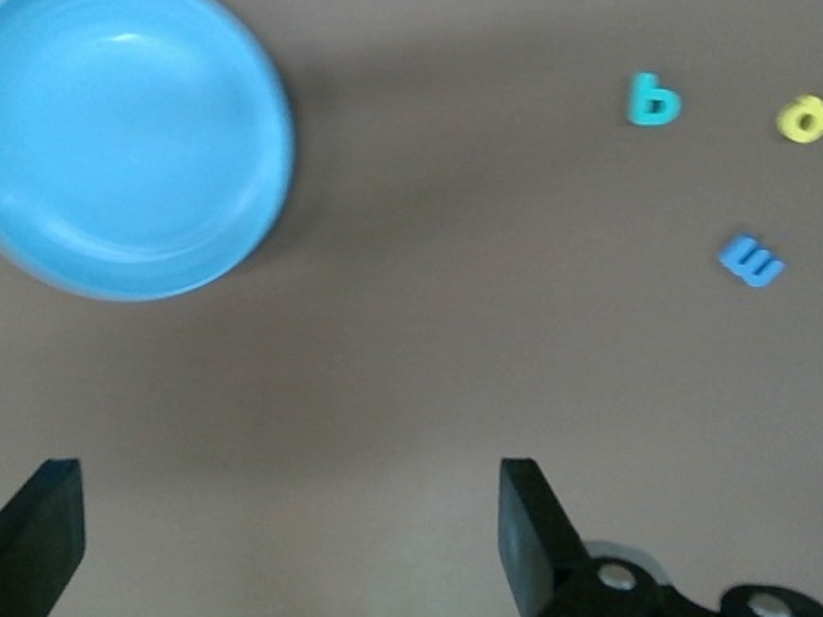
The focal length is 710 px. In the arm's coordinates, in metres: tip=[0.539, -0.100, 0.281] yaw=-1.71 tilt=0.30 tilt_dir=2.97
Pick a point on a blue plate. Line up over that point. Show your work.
Blue plate: at (114, 130)
Spot straight below the gripper: (323, 130)
Offset right in the image ≈ -0.125 m
Offset up in the image ≈ 0.005 m
Image right, in the arm's axes = (cos(yaw), sin(yaw)) = (cos(-1.71), sin(-1.71)) = (-0.139, -0.990)
Image up, in the arm's axes = (-sin(yaw), cos(yaw)) = (0.990, -0.139)
Move = offset right × image right + offset up × image up = -0.125 × (-0.139, -0.990) + 0.005 × (0.990, -0.139) = (0.022, 0.123) m
Target = tip + move = (0.539, -0.100) + (0.022, 0.123) = (0.561, 0.023) m
Length of the move = √(0.022² + 0.123²) = 0.125 m
Lined up before moving (within 0.02 m)? 0.125 ≥ 0.02, so no
